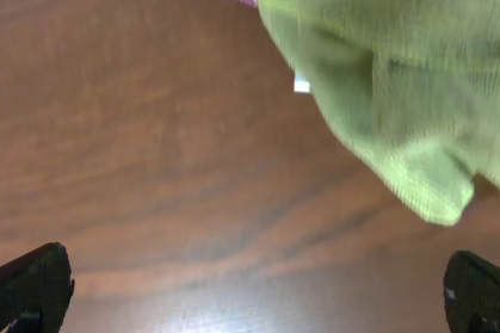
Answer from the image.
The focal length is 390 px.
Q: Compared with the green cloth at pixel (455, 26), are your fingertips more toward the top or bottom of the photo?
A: bottom
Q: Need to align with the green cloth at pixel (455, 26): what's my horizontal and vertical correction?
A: right by 3.1 inches / up by 1.9 inches
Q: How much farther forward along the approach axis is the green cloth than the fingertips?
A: 3.3 inches
